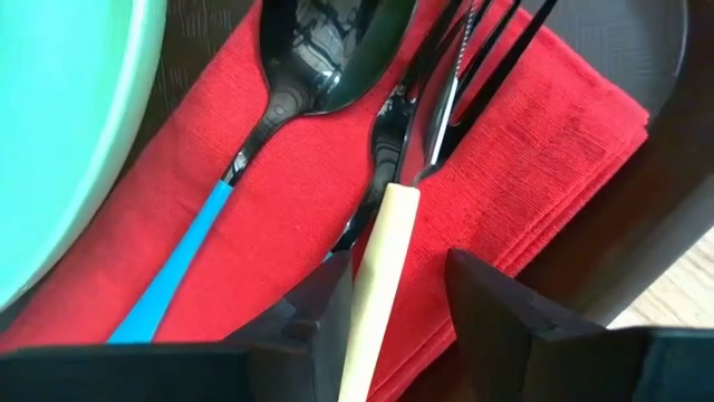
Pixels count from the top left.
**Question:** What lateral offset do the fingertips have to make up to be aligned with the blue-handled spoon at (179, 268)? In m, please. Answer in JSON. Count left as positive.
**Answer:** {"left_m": 0.071}

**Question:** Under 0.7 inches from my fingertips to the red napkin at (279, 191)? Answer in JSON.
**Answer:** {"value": false}

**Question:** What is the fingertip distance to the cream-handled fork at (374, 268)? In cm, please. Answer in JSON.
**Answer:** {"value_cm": 1.3}

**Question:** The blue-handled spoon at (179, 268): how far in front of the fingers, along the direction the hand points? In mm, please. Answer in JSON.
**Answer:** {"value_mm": 6}

